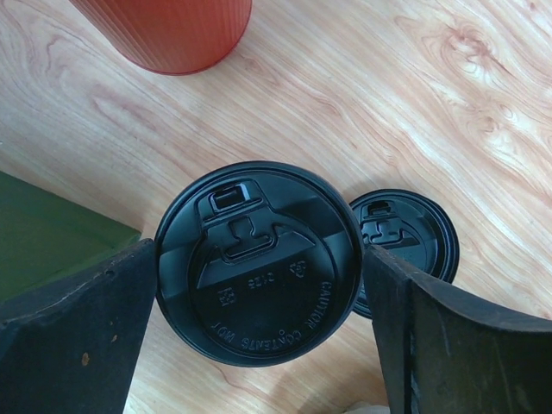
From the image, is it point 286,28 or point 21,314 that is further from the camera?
point 286,28

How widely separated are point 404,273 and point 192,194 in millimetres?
78

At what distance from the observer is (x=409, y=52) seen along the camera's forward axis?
268 millimetres

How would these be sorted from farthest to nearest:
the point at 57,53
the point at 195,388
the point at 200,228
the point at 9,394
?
the point at 195,388 > the point at 57,53 > the point at 200,228 > the point at 9,394

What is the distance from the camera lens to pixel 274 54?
25.9 cm

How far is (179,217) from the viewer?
0.444ft

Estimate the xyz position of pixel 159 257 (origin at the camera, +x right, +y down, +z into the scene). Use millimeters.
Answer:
(-43, 19, 136)

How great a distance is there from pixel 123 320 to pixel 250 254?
0.05 meters

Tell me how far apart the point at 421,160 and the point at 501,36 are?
111 mm

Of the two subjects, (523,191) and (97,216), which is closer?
(97,216)

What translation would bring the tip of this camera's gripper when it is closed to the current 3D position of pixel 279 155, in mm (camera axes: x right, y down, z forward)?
(9, -54, 115)

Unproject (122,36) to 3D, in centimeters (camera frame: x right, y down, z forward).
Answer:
(-7.9, -8.7, 18.7)

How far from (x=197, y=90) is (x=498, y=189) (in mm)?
236

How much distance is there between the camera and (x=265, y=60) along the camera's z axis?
259mm

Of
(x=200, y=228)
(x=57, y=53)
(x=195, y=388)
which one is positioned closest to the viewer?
(x=200, y=228)

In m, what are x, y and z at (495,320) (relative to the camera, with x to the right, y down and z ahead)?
(0.042, 0.022, 0.071)

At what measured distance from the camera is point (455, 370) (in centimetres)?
7.2

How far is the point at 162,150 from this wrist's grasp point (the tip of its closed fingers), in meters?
0.14

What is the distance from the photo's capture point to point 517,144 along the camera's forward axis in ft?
0.92

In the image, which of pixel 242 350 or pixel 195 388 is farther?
pixel 195 388

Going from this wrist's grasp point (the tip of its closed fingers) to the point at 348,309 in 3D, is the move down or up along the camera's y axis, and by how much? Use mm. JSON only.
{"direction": "down", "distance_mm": 23}

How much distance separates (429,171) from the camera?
10.87 inches

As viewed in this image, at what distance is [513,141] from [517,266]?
0.10 meters

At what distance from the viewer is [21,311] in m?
0.08

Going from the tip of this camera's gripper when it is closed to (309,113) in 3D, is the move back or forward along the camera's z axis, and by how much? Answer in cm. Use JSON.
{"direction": "forward", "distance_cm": 11.5}

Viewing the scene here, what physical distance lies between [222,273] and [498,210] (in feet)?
0.79

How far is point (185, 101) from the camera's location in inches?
10.07
